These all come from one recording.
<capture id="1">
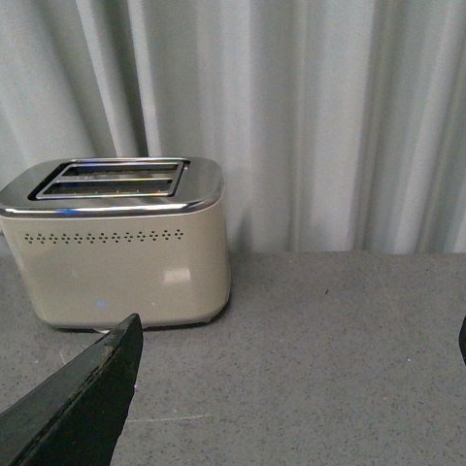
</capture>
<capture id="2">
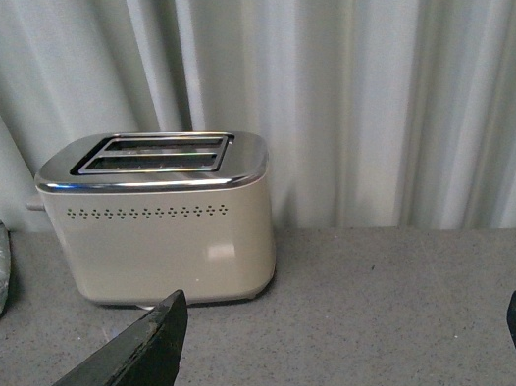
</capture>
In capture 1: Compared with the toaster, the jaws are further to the right in the image.
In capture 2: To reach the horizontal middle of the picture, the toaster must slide right.
